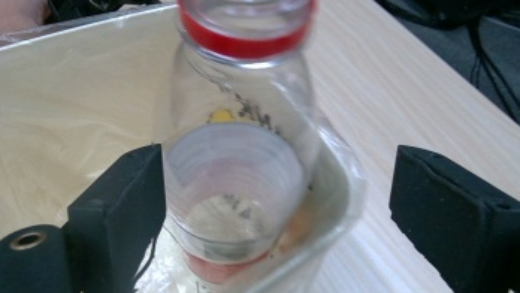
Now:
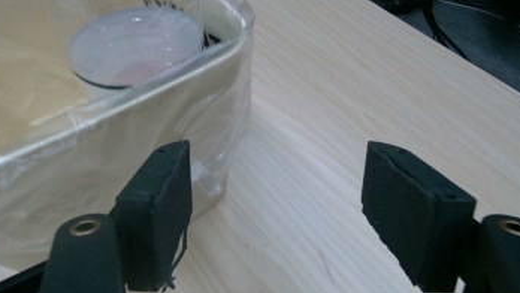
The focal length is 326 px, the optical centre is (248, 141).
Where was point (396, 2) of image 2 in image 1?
[442, 17]
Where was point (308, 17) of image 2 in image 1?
[368, 67]
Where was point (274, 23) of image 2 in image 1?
[332, 71]
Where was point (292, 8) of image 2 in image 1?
[352, 54]
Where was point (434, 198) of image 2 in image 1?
on the gripper
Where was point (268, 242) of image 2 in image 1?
out of view
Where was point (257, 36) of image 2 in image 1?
[314, 86]
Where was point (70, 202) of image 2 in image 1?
out of view
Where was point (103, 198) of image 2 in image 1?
out of view
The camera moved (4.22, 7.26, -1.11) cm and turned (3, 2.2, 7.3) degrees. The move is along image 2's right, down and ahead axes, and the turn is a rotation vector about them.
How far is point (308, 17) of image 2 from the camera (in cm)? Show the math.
Same point in image 1: (368, 67)
Lens distortion: small
Without the rotation = (368, 67) rotated by (-3, -2.2, -7.3) degrees = (344, 72)
Disparity in y = 72 - 17 = 55 px
Pixels from centre = 72 - 141 = -69 px
Depth = (focal length * move down - pixels from centre * move ahead) / disparity = (326 * 7.26 - (-69) * (-1.11)) / 55 = (2366.76 - 76.59) / 55 = 2290.17 / 55 = 41.6 cm
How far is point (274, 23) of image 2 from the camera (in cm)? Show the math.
Same point in image 1: (332, 71)
Lens distortion: small
Without the rotation = (332, 71) rotated by (-3, -2.2, -7.3) degrees = (310, 80)
Disparity in y = 80 - 23 = 57 px
Pixels from centre = 80 - 141 = -61 px
Depth = (focal length * move down - pixels from centre * move ahead) / disparity = (326 * 7.26 - (-61) * (-1.11)) / 57 = (2366.76 - 67.71) / 57 = 2299.05 / 57 = 40.3 cm
